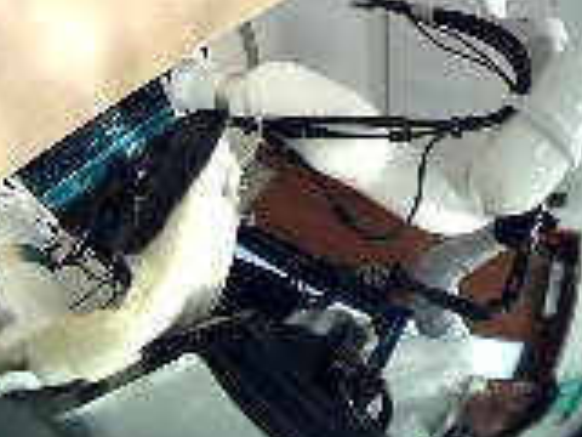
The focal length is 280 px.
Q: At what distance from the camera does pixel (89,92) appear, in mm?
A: 325
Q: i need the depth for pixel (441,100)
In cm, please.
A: 111.5
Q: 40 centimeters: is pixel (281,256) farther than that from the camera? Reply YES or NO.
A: YES
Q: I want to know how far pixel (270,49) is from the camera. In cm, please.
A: 133.8
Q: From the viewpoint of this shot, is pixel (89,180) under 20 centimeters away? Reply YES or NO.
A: NO
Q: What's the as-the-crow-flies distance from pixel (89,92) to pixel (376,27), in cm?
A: 110.7
